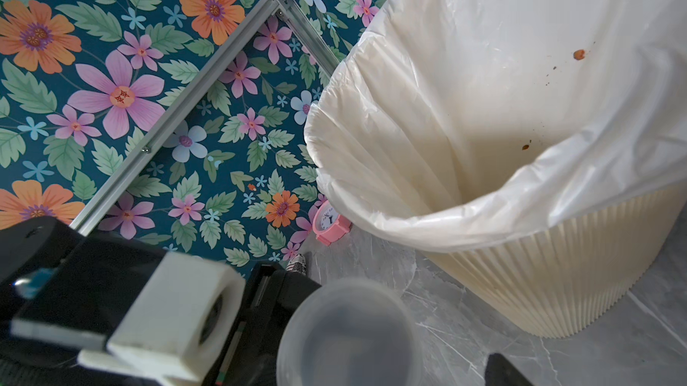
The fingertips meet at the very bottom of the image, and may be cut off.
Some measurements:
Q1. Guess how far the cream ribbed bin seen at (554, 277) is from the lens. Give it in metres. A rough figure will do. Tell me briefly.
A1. Looks like 0.15 meters.

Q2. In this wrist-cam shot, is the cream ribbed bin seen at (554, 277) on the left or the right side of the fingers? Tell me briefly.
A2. The cream ribbed bin seen at (554, 277)? right.

